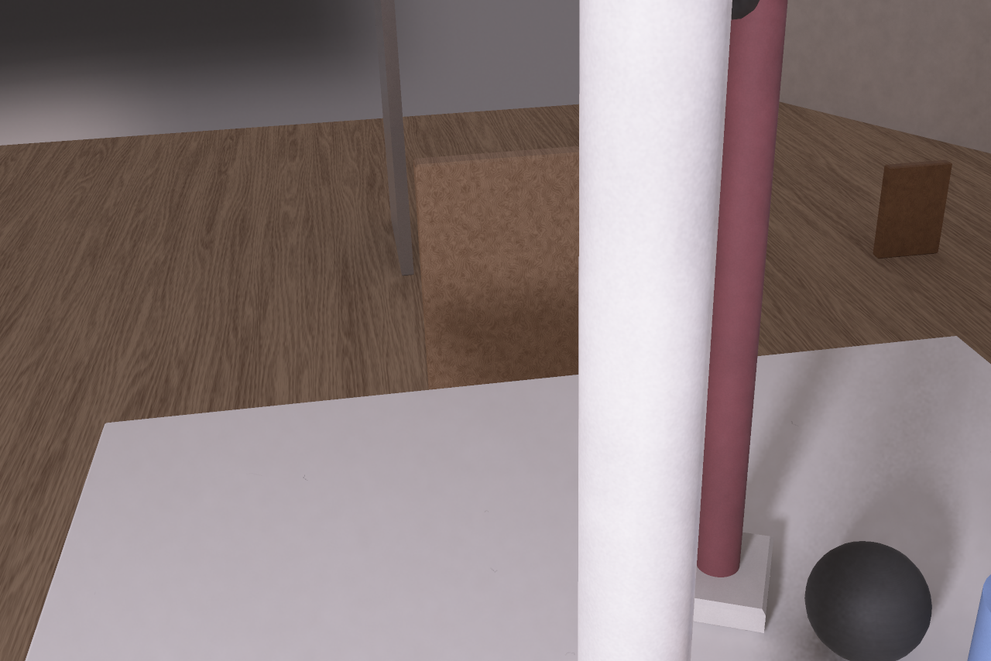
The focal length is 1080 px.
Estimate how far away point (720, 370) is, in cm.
49.9
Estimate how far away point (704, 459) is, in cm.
52.7
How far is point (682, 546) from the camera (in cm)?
21.2
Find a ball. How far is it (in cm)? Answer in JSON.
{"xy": [868, 602], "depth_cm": 48.3}
